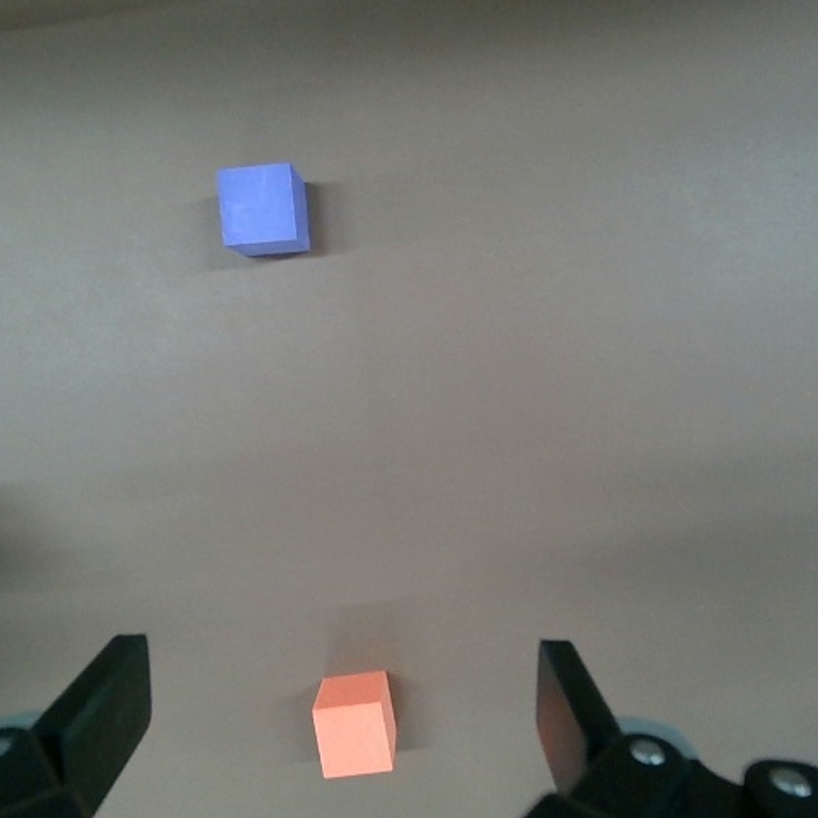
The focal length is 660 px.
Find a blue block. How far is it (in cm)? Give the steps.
Location: (261, 196)
Edges: (220, 214), (306, 206)
Apparent span = sqrt((306 - 220)^2 + (214 - 206)^2) = 86 px
Actual span: about 6.9 cm
Depth = focal length * actual span / apparent span = 660 * 6.9 / 86 = 53.0 cm
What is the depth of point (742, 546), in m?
0.59
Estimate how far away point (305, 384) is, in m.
0.59
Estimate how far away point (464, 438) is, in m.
0.59
